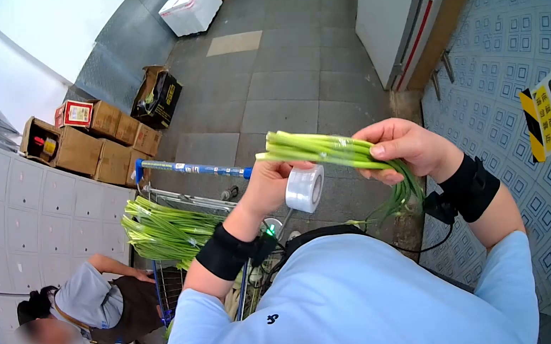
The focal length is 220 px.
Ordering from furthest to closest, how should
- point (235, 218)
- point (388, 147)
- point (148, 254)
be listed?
point (148, 254), point (235, 218), point (388, 147)

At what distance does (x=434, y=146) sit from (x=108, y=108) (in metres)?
1.863

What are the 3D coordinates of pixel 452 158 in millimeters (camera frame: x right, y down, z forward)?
(244, -17, 229)

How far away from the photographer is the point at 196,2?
167.2cm

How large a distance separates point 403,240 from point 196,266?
57.11 inches

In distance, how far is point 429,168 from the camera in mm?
246

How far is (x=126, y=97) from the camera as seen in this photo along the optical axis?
5.376 feet

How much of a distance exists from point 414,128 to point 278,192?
0.690ft

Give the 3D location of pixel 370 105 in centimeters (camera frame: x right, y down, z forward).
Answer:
(75.5, -52.8, 156.5)

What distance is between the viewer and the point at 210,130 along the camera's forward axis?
1.792 meters

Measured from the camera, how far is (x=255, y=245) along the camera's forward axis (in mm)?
387

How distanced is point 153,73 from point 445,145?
226.5cm

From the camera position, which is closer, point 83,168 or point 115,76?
point 83,168

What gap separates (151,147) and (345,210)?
1.733 metres

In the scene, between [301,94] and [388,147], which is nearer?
[388,147]

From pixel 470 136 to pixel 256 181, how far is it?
105.6 centimetres

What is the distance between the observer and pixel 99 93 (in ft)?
4.270

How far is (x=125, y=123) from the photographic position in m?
1.466

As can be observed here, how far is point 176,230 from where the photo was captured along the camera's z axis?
30.32 inches

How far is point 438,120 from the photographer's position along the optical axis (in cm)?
110.7

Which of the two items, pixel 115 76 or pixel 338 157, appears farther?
pixel 115 76

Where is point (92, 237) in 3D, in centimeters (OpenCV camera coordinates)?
(-139.8, 51.7, 118.4)

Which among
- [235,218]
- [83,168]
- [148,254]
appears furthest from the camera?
[83,168]
